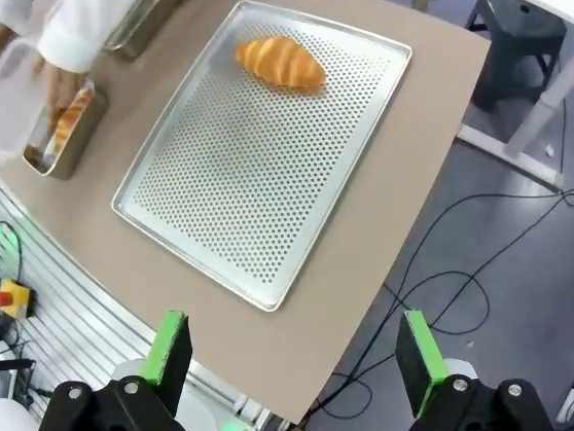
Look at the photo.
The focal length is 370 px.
how far apart the surface at (209, 368) and the surface at (172, 18)
Measure in cm.

60.1

Has the surface at (172, 18) got more than 100 cm of space between it and the camera? Answer yes or no.

no

The surface at (514, 193) and the surface at (209, 368): which is further from the camera?

surface at (514, 193)

Depth order question: does the surface at (411, 104) come after the surface at (124, 227) going away from the camera? Answer yes or no.

no

